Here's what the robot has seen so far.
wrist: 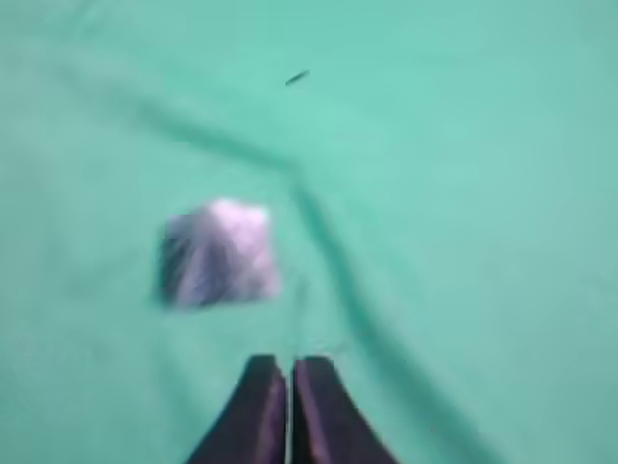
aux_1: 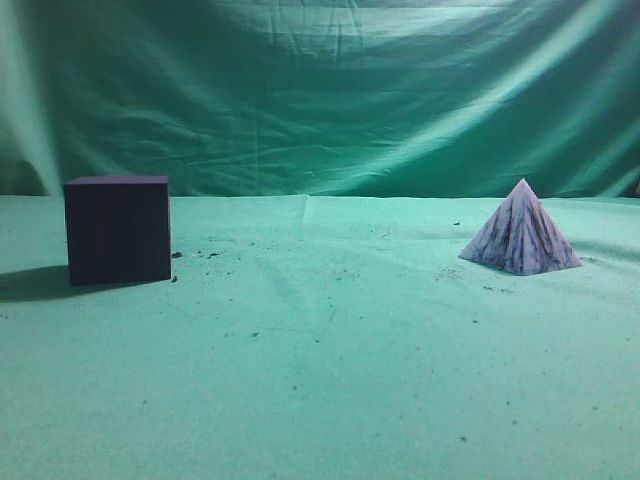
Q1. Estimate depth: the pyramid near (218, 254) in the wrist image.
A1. Maybe 40.4 centimeters.

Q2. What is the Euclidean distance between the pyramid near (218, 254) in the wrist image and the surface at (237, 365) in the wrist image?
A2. approx 6.0 centimeters

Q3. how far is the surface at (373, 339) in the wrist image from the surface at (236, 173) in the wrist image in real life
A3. They're about 13.9 centimeters apart.

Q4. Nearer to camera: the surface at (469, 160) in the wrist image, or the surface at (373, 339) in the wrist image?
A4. the surface at (373, 339) in the wrist image

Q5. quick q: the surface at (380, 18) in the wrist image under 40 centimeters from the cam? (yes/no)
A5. No

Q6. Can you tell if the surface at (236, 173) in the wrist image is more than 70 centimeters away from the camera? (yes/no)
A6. No

